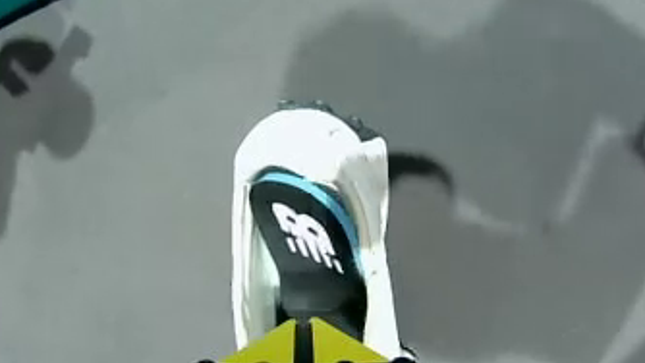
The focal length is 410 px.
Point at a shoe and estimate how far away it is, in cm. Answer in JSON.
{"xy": [309, 201], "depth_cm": 17.8}
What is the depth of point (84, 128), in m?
0.33
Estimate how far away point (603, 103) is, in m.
0.25
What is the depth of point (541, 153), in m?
0.26
